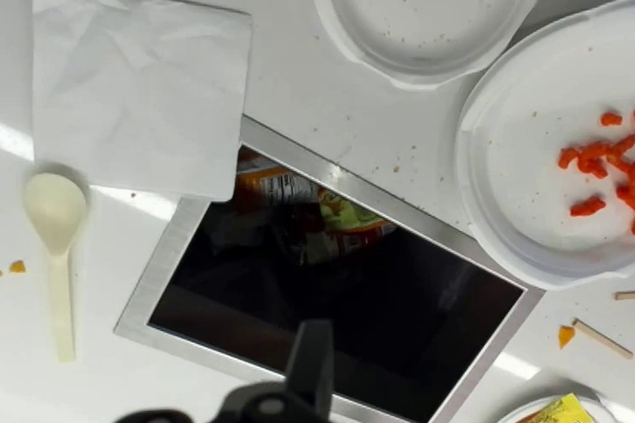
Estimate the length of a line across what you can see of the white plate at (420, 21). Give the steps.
Physical span ≈ 12.5 cm
Edges: (325, 27), (517, 27)
Apparent span = 517 - 325 = 192 px
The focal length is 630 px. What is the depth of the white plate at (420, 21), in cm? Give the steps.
Depth = focal length · physical span / apparent span = 630 · 12.5 / 192 = 41.0 cm
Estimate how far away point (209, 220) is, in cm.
43.4
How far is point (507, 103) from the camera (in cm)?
43.9
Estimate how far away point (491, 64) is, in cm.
42.9
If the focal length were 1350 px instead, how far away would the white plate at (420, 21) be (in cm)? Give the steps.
Depth = focal length · physical span / apparent span = 1350 · 12.5 / 192 = 87.9 cm
